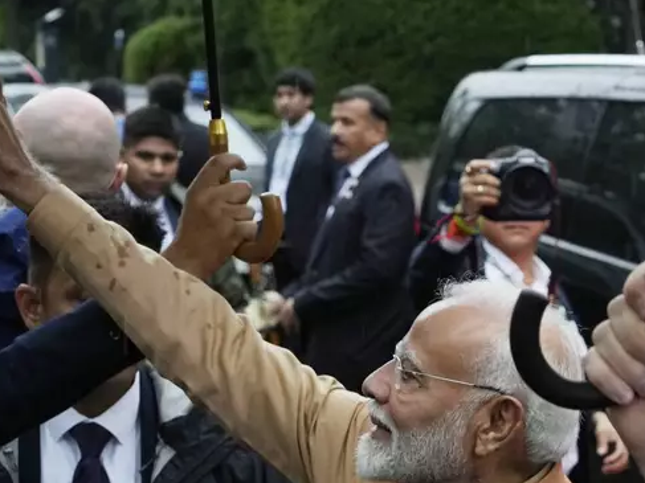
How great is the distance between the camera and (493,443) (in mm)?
2346

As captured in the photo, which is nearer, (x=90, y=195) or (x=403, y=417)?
(x=403, y=417)

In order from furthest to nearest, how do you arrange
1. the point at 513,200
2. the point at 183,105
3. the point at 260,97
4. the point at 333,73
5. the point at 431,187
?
the point at 260,97
the point at 333,73
the point at 183,105
the point at 431,187
the point at 513,200

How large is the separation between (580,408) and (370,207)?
16.8 feet

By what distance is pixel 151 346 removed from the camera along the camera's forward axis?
233 centimetres

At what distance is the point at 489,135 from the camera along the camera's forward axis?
7051 millimetres

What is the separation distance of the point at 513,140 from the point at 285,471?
442cm

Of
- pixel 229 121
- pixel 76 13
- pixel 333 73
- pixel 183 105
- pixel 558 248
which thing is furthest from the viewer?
pixel 76 13

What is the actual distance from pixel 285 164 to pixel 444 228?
14.3ft

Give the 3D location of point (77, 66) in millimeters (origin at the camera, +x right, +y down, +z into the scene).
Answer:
(-7269, -5187, 46859)

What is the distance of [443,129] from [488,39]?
13547 millimetres

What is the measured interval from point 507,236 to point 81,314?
2.48m

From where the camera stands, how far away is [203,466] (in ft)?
8.68

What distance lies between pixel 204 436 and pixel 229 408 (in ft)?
0.70

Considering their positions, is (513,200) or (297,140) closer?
(513,200)

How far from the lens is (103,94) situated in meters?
9.54

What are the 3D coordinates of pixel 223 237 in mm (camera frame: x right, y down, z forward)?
(-143, -6, 2285)

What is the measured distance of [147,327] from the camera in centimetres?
233

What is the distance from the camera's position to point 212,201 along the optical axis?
2.27 metres

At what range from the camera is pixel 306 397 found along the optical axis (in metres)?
2.60

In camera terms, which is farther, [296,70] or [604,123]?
[296,70]

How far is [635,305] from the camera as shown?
1.56 metres

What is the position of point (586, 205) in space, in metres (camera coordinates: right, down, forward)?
(1.01, -0.14, 6.08)
